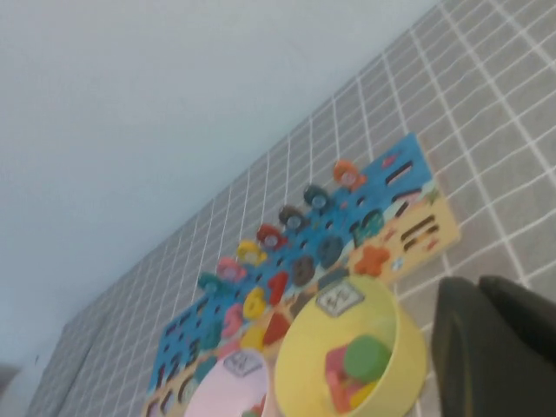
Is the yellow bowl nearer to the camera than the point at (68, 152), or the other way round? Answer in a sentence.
Depth-wise, of the point at (68, 152) and the yellow bowl, the nearer is the yellow bowl.
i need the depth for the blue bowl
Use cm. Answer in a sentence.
There isn't a blue bowl in this view.
